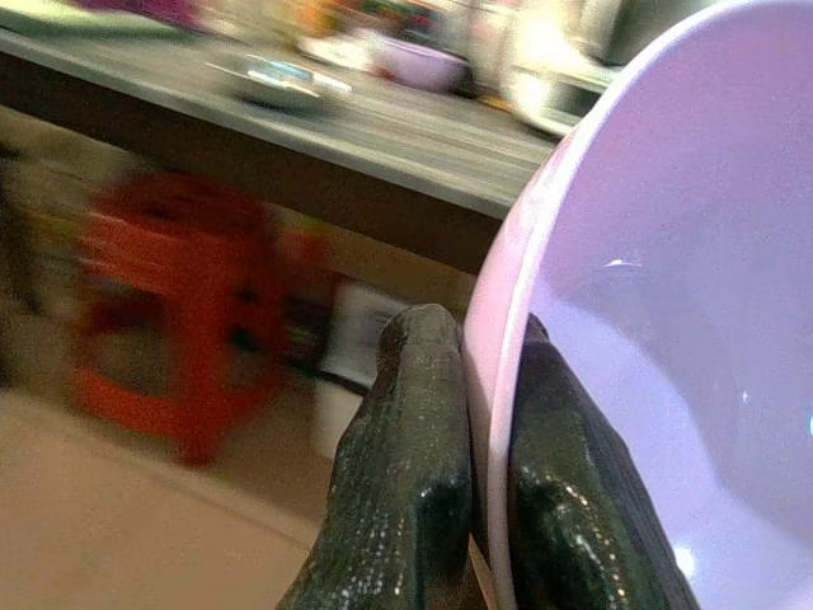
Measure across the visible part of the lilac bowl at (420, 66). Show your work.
Physical span ≈ 15.3 cm
Opposite edges: (383, 56), (460, 78)
Span in the image = √((460 - 383)² + (78 - 56)²) = 80 px
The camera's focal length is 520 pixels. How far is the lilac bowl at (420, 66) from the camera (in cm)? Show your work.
Depth = focal length × physical span / span in the image = 520 × 15.3 / 80 = 99.5 cm
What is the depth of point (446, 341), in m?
0.077
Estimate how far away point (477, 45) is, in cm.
101.6
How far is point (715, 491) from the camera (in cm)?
14.0
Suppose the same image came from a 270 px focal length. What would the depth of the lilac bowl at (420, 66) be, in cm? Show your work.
Depth = focal length × physical span / span in the image = 270 × 15.3 / 80 = 51.6 cm
